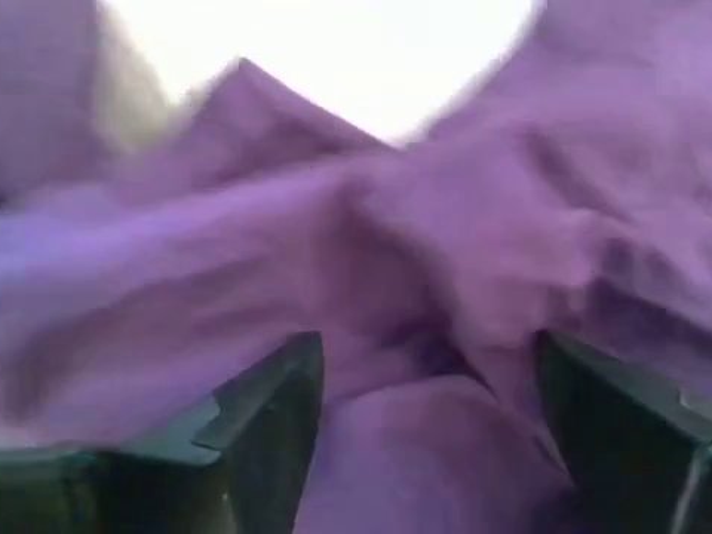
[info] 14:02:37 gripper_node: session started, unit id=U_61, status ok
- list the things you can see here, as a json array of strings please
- ["purple fabric", "white surface", "dark gripper fingers"]
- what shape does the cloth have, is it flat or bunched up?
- bunched up with loose folds
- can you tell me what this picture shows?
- a blurry close-up of crumpled purple fabric on a bright white surface, with two dark gripper fingers at the bottom edge.
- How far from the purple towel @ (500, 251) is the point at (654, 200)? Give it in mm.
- 42 mm
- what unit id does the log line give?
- U_61
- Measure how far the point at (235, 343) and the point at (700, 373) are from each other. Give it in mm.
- 112 mm
